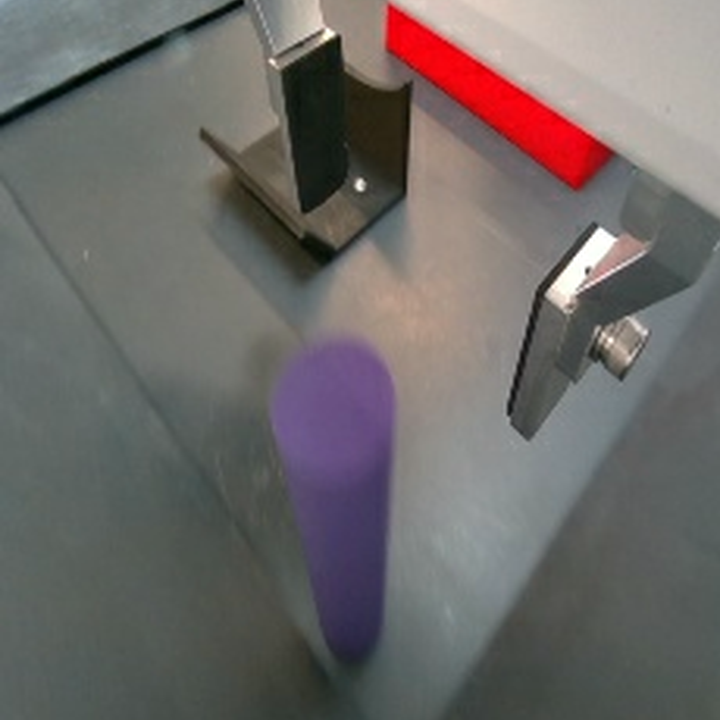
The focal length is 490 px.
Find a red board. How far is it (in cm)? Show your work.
Pixel: (565, 148)
Opposite edges: (390, 17), (595, 171)
Size in the image = sqrt((595 - 390)^2 + (171 - 17)^2) = 256 px
Real size: about 22.5 cm
Distance from the camera = focal length * real size / size in the image = 490 * 22.5 / 256 = 43.1 cm
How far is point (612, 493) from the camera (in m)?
0.26
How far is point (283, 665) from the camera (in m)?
0.21
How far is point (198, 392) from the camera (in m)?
0.30
